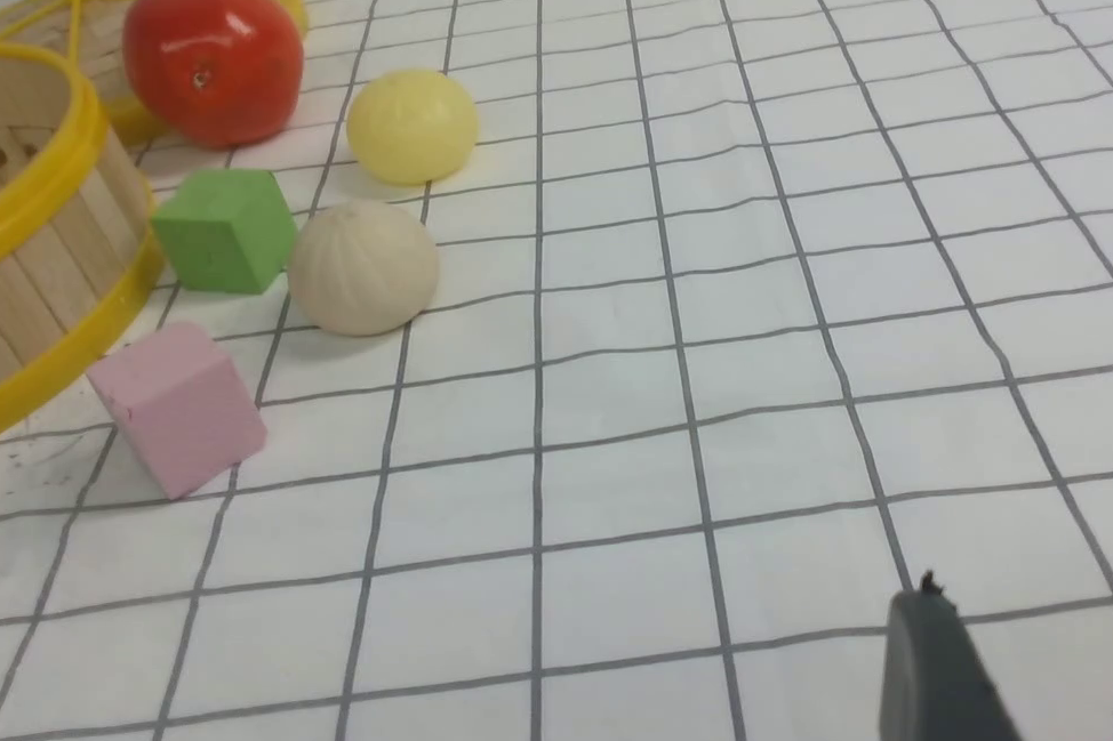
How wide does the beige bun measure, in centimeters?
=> Roughly 5 cm.
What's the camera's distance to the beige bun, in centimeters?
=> Roughly 35 cm.
